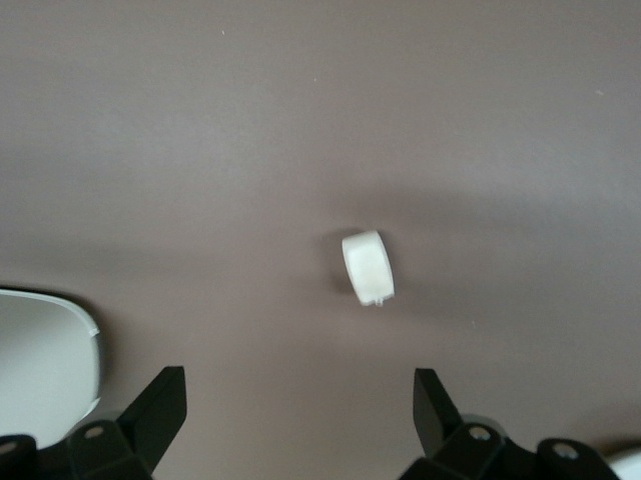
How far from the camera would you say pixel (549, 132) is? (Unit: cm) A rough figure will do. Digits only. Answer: 36
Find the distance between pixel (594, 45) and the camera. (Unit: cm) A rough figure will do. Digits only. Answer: 35
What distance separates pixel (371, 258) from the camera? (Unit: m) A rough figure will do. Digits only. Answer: 0.34
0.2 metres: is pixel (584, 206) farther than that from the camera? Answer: yes
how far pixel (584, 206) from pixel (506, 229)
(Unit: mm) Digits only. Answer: 78
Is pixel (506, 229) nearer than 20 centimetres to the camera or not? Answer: no
